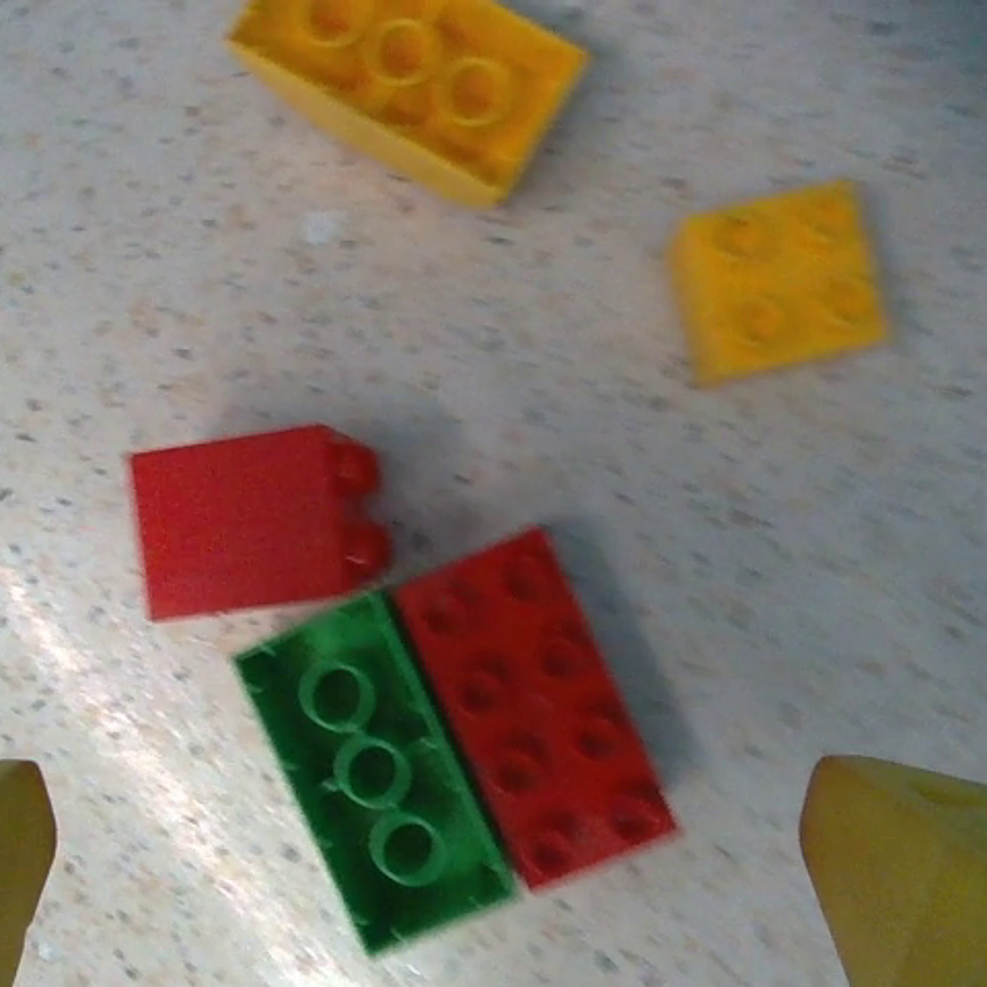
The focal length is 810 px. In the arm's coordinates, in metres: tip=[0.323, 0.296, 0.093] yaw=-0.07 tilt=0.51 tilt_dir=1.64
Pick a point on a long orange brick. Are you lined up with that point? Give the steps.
Long orange brick: at (410, 83)
Going straight down, the gripper lands at: (447, 698)
Offset right in the image ≈ -0.005 m
Offset up in the image ≈ 0.118 m
Image right, in the arm's axes = (cos(yaw), sin(yaw)) = (cos(-0.07), sin(-0.07)) = (0.998, -0.070)
Image up, in the arm's axes = (-sin(yaw), cos(yaw)) = (0.070, 0.998)
Move = offset right * image right + offset up * image up = -0.005 * (0.998, -0.070) + 0.118 * (0.070, 0.998) = (0.003, 0.118) m
New position = tip + move = (0.323, 0.296) + (0.003, 0.118) = (0.326, 0.414) m
Length of the move = sqrt(0.003^2 + 0.118^2) = 0.118 m
Lined up (within 0.02 m)? 0.118 >= 0.02, so no
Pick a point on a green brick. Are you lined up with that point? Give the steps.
Green brick: at (369, 792)
Going straight down, the gripper lands at: (447, 698)
Offset right in the image ≈ -0.016 m
Offset up in the image ≈ -0.018 m
Image right, in the arm's axes = (cos(yaw), sin(yaw)) = (cos(-0.07), sin(-0.07)) = (0.998, -0.070)
Image up, in the arm's axes = (-sin(yaw), cos(yaw)) = (0.070, 0.998)
Move = offset right * image right + offset up * image up = -0.016 * (0.998, -0.070) + (-0.018) * (0.070, 0.998) = (-0.017, -0.017) m
New position = tip + move = (0.323, 0.296) + (-0.017, -0.017) = (0.306, 0.279) m
Length of the move = sqrt((-0.017)^2 + (-0.017)^2) = 0.024 m
Lined up (within 0.02 m)? 0.024 >= 0.02, so no
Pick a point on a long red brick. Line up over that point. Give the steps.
Long red brick: at (533, 700)
Going straight down, the gripper lands at: (447, 698)
Offset right in the image ≈ 0.016 m
Offset up in the image ≈ -0.001 m
Image right, in the arm's axes = (cos(yaw), sin(yaw)) = (cos(-0.07), sin(-0.07)) = (0.998, -0.070)
Image up, in the arm's axes = (-sin(yaw), cos(yaw)) = (0.070, 0.998)
Move = offset right * image right + offset up * image up = 0.016 * (0.998, -0.070) + (-0.001) * (0.070, 0.998) = (0.016, -0.002) m
New position = tip + move = (0.323, 0.296) + (0.016, -0.002) = (0.339, 0.294) m
Length of the move = sqrt(0.016^2 + (-0.002)^2) = 0.016 m
Already lined up (within 0.02 m)? 0.016 < 0.02, so yes
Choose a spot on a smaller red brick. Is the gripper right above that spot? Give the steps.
Smaller red brick: at (256, 519)
Going straight down, the gripper lands at: (447, 698)
Offset right in the image ≈ -0.035 m
Offset up in the image ≈ 0.035 m
Image right, in the arm's axes = (cos(yaw), sin(yaw)) = (cos(-0.07), sin(-0.07)) = (0.998, -0.070)
Image up, in the arm's axes = (-sin(yaw), cos(yaw)) = (0.070, 0.998)
Move = offset right * image right + offset up * image up = -0.035 * (0.998, -0.070) + 0.035 * (0.070, 0.998) = (-0.032, 0.037) m
New position = tip + move = (0.323, 0.296) + (-0.032, 0.037) = (0.291, 0.333) m
Length of the move = sqrt((-0.032)^2 + 0.037^2) = 0.049 m
Lined up (within 0.02 m)? 0.049 >= 0.02, so no
